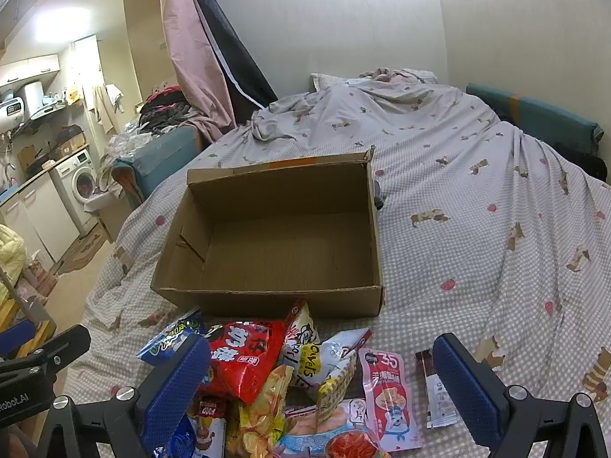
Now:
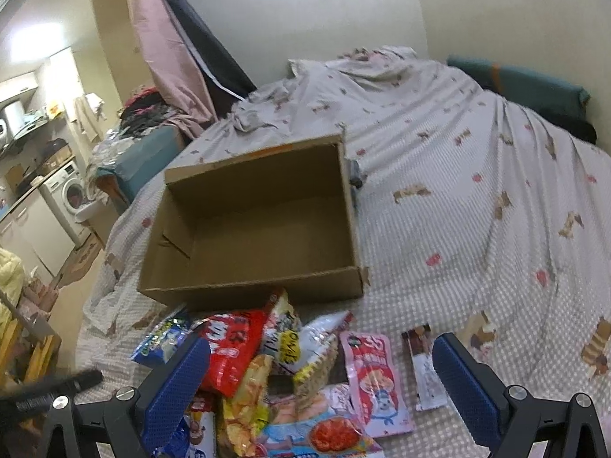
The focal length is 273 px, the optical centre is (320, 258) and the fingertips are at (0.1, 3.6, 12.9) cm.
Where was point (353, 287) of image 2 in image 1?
[374, 305]
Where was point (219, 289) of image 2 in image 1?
[238, 296]
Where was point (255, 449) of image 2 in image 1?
out of view
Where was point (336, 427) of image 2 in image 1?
[353, 440]
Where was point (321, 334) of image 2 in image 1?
[342, 349]
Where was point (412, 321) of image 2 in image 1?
[426, 342]
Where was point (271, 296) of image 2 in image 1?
[293, 307]
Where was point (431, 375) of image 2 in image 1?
[443, 395]
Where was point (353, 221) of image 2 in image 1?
[377, 241]
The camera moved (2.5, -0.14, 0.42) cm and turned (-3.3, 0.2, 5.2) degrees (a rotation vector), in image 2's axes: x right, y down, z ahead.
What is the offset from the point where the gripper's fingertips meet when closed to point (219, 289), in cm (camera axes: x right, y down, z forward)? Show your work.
Same point in image 1: (238, 296)
Lens distortion: too large to triangulate
Depth ≈ 28.0 cm
Right of the camera ≈ -11.0 cm
Down from the camera ≈ 3.4 cm
Offset = (right, down, depth) - fingertips = (-11.0, 3.4, 28.0) - (0.1, 3.6, 12.9) = (-11.1, -0.2, 15.1) cm
Between the fingers? no
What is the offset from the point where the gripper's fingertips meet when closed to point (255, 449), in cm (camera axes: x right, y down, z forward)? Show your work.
Same point in image 1: out of view, so can't triangulate
Depth ≈ 16.5 cm
Right of the camera ≈ -4.9 cm
Down from the camera ≈ 14.5 cm
Offset = (right, down, depth) - fingertips = (-4.9, 14.5, 16.5) - (0.1, 3.6, 12.9) = (-5.0, 10.9, 3.6) cm
Between the fingers? no
